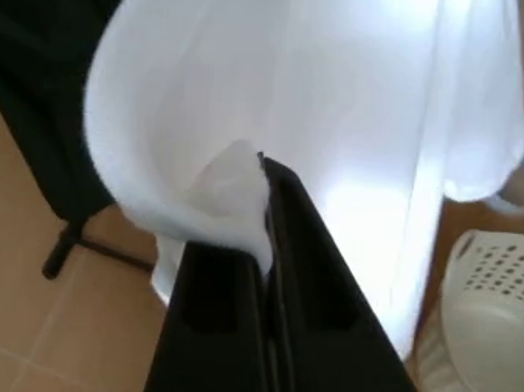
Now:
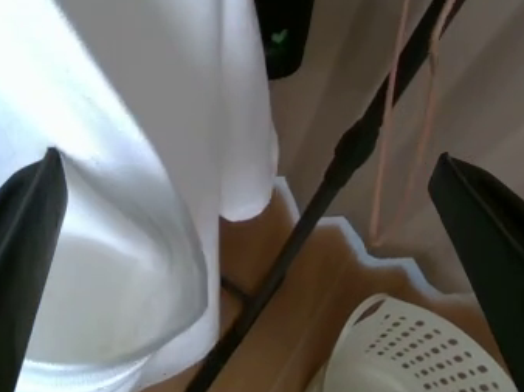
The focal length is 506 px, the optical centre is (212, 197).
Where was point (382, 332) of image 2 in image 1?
[476, 266]
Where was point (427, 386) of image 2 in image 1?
out of view
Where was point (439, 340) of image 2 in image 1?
out of view
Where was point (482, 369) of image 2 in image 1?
out of view
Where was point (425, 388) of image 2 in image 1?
out of view
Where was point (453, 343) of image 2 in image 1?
out of view
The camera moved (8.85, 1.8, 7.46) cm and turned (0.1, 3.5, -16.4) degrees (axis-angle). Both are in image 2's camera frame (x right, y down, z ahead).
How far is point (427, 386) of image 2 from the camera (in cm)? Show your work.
Match in image 1: out of view, so can't triangulate
Depth by eye ≈ 111.8 cm
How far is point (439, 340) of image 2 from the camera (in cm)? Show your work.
Match in image 1: out of view, so can't triangulate
Depth by eye ≈ 98.4 cm
